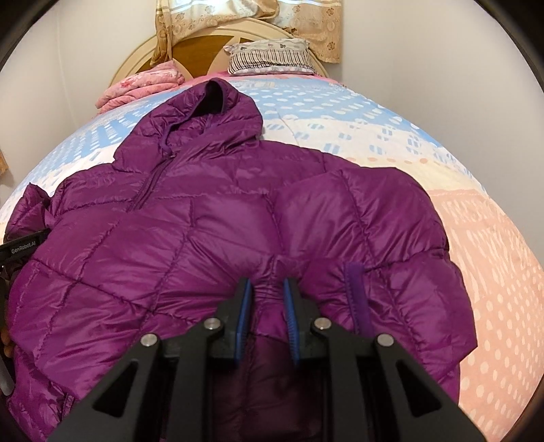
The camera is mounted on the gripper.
<question>Verify: point (x=213, y=276) has smaller depth from the camera than point (x=281, y=201). Return a boolean.</question>
<answer>True</answer>
<question>Checking: how far is the purple hooded puffer jacket at (x=211, y=224) from my camera right now? Use a full sentence.</question>
<answer>The distance from the camera to the purple hooded puffer jacket at (x=211, y=224) is 13.3 cm.</answer>
<question>Please tell me the depth of the folded pink blanket at (x=143, y=85) as seen from the camera. Use a full sentence.</question>
<answer>In this image, the depth of the folded pink blanket at (x=143, y=85) is roughly 83.8 cm.</answer>
